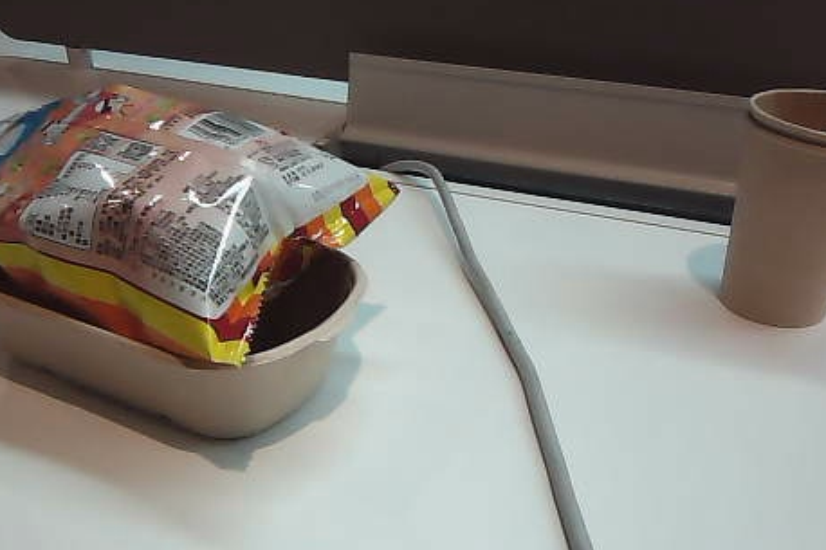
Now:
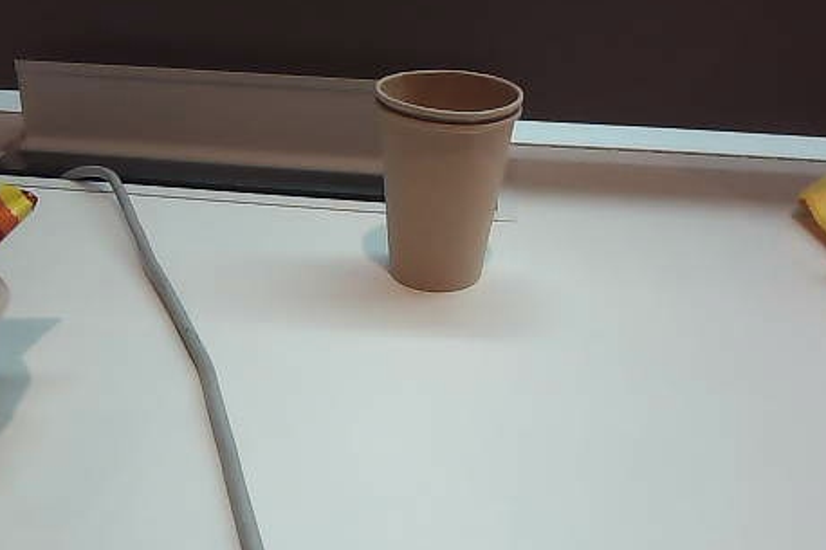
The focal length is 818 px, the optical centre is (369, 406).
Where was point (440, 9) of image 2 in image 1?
[803, 24]
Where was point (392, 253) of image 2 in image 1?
[727, 280]
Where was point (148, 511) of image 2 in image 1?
[477, 510]
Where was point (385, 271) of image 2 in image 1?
[714, 297]
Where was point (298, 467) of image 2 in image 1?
[629, 494]
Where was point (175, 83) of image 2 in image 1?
[502, 85]
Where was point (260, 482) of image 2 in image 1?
[589, 502]
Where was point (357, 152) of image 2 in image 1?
[680, 167]
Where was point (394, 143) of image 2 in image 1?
[763, 164]
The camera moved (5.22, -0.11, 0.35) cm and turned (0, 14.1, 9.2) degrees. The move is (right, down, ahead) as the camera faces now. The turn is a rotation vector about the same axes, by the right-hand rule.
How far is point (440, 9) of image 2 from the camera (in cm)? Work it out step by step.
Same point in image 1: (803, 24)
Lens distortion: small
Corrected for the turn = (803, 24) rotated by (0, -14.1, -9.2) degrees = (513, 12)
Parallax in x = 513 - 440 = 73 px
Pixels from centre = 513 - 369 = 144 px
Depth = (focal length * move right - pixels from centre * move ahead) / parallax = (818 * 5.22 - 144 * 0.35) / 73 = (4269.96 - 50.4) / 73 = 4219.56 / 73 = 57.8 cm
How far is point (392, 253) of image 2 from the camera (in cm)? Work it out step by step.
Same point in image 1: (727, 280)
Lens distortion: small
Corrected for the turn = (727, 280) rotated by (0, -14.1, -9.2) degrees = (485, 252)
Parallax in x = 485 - 392 = 93 px
Pixels from centre = 485 - 369 = 116 px
Depth = (focal length * move right - pixels from centre * move ahead) / parallax = (818 * 5.22 - 116 * 0.35) / 93 = (4269.96 - 40.6) / 93 = 4229.36 / 93 = 45.5 cm
